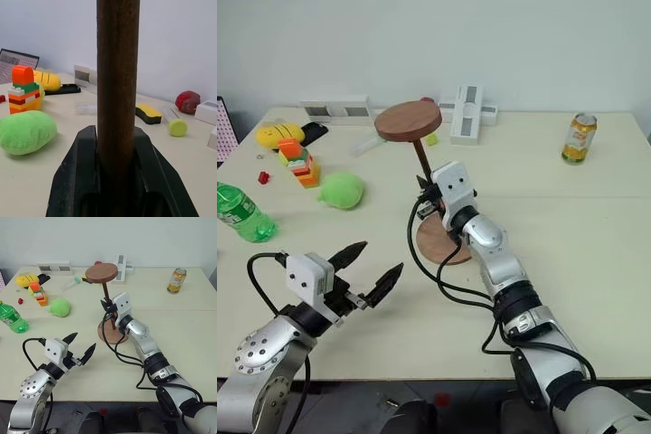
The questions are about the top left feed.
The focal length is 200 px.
(1) Tell me if the rod at pixel x=117, y=66 is beyond 130 mm from the camera.
Solution: no
(2) Point x=7, y=56 farther than point x=93, y=156 by? [millimeters] A rough figure will do.
Solution: 911 mm
(3) Depth reading at point x=21, y=165? [millimeters] A rough figure will do.
Solution: 277 mm
(4) Which is closer to the camera if you compare point x=79, y=122 and point x=121, y=142?
Solution: point x=121, y=142
(5) Would you say point x=19, y=159 lies more than 140 mm from where the camera is?
Solution: yes
(6) What's the camera depth reading for point x=35, y=64? [millimeters] A rough figure will do.
Solution: 864 mm
